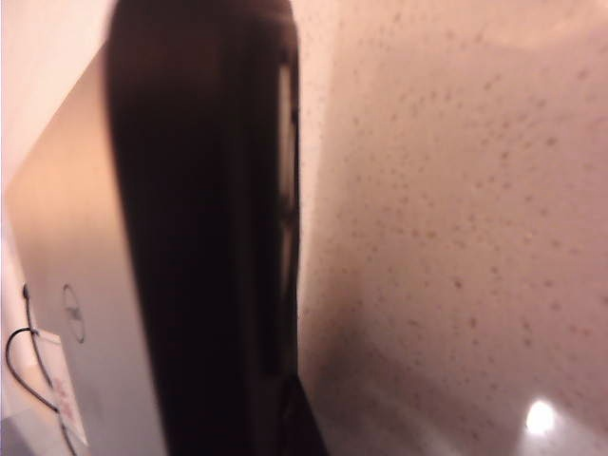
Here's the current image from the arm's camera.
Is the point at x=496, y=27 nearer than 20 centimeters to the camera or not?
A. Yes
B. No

A. Yes

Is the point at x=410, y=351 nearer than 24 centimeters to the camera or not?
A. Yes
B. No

A. Yes

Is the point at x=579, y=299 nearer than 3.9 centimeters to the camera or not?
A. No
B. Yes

A. No

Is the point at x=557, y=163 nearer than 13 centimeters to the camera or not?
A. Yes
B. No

A. Yes

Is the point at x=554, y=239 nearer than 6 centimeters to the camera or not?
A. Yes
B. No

B. No

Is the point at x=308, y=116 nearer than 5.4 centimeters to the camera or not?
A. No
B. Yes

A. No

